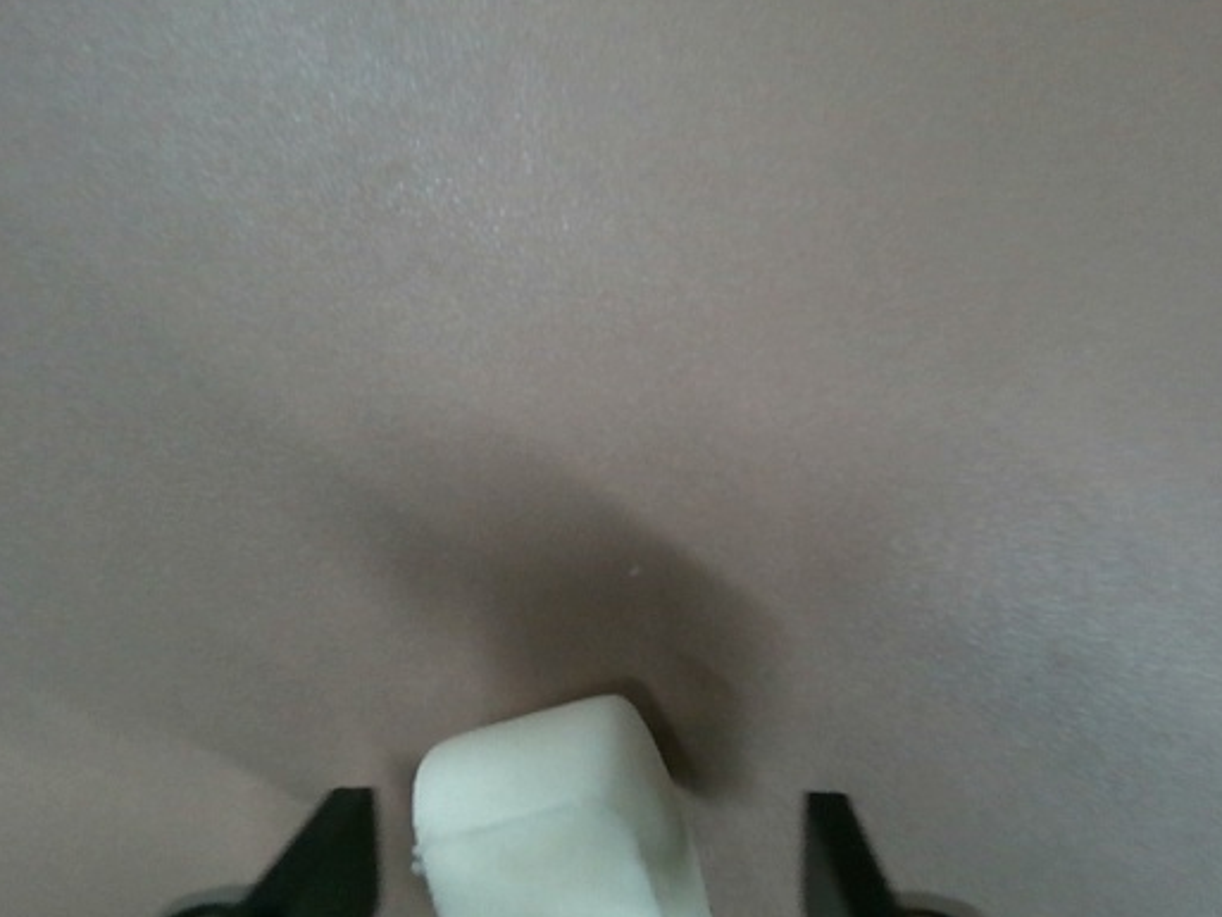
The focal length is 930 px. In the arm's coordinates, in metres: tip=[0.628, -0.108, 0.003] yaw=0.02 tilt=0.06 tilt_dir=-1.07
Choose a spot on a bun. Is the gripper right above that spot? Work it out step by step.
Bun: pixel (575, 896)
Where the gripper would land: (587, 861)
Error right in the picture ≈ -0.001 m
Error up in the picture ≈ 0.008 m (as if seen from straight overhead; perspective puts the point's pixel below the landing spot)
Picture right, in the arm's axes = (cos(yaw), sin(yaw)) = (cos(0.02), sin(0.02)) = (1.000, 0.020)
Picture up, in the arm's axes = (-sin(yaw), cos(yaw)) = (-0.020, 1.000)
Move = error right * picture right + error up * picture up = -0.001 * (1.000, 0.020) + 0.008 * (-0.020, 1.000) = (-0.001, 0.008) m
Target = tip + move = (0.628, -0.108) + (-0.001, 0.008) = (0.627, -0.100) m
Length of the move = sqrt((-0.001)^2 + 0.008^2) = 0.008 m
Lined up (within 0.02 m)? 0.008 < 0.02, so yes
